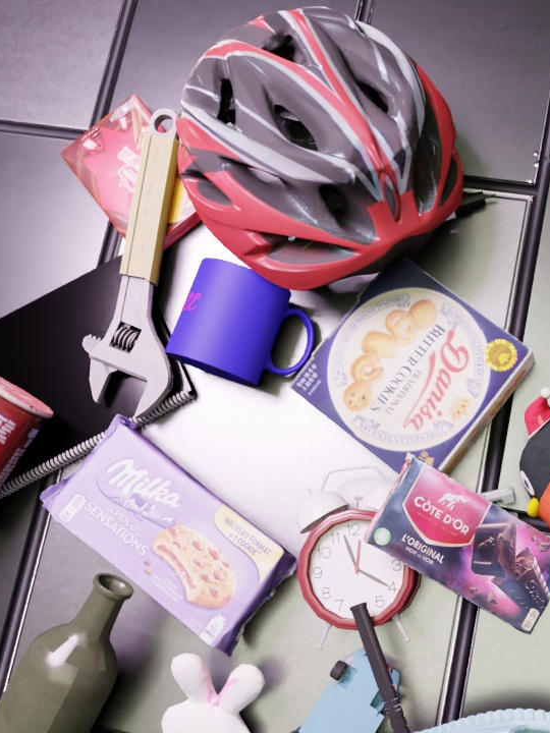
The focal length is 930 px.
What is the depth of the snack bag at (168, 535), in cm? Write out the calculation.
Opposite edges: (82, 461), (260, 606)
Actual size ≈ 18.5 cm
Size in pixels = √((260 − 82)² + (606 − 461)²) = 230 px
Depth = focal length × actual size / size in pixels = 930 × 18.5 / 230 = 74.8 cm
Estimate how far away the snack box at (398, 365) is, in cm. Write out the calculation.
Opposite edges: (343, 316), (484, 427)
Actual size ≈ 14.7 cm
Size in pixels = √((484 − 343)² + (427 − 316)²) = 179 px
Depth = focal length × actual size / size in pixels = 930 × 14.7 / 179 = 76.4 cm
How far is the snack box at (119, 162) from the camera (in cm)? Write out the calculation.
Opposite edges: (98, 121), (183, 236)
Actual size ≈ 12.8 cm
Size in pixels = √((183 − 98)² + (236 − 121)²) = 143 px
Depth = focal length × actual size / size in pixels = 930 × 12.8 / 143 = 83.2 cm
